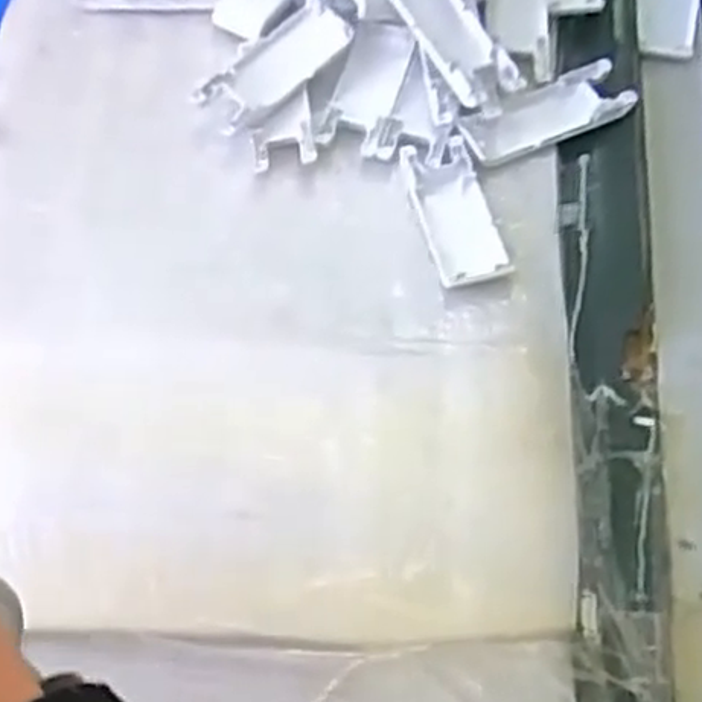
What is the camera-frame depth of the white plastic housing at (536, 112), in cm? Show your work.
Edge pixels: (474, 157), (636, 93)
Physical span parallel to the image plane ≈ 10.8 cm
Span in pixels = √((636 − 474)² + (157 − 93)²) = 174 px
Focal length ≈ 1020 px
Distance from the camera = focal length × physical span / span in pixels = 1020 × 10.8 / 174 = 63.3 cm
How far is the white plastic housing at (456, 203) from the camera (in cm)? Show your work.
Edge pixels: (409, 145), (463, 287)
Physical span parallel to the image plane ≈ 9.0 cm
Span in pixels = √((463 − 409)² + (287 − 145)²) = 152 px
Distance from the camera = focal length × physical span / span in pixels = 1020 × 9.0 / 152 = 60.4 cm
